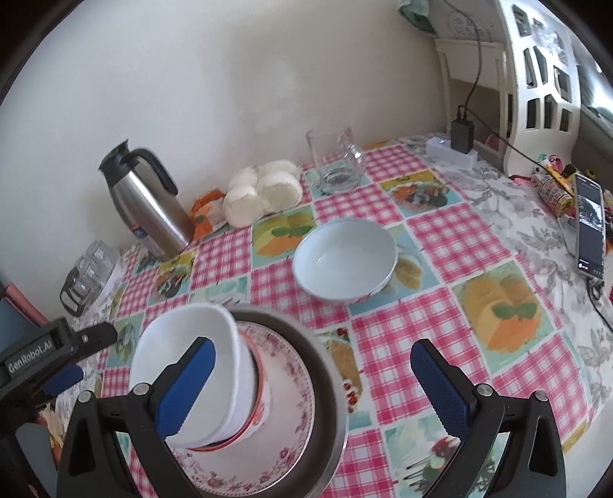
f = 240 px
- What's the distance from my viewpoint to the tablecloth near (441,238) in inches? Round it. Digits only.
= 11
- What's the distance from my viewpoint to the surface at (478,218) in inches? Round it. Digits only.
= 11
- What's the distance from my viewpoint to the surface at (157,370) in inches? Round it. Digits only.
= 6
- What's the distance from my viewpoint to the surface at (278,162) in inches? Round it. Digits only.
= 16
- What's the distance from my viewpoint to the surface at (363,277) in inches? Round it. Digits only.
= 10
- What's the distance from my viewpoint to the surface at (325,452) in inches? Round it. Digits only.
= 5
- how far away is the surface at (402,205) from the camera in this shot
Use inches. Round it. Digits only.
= 13
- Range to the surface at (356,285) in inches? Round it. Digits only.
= 10
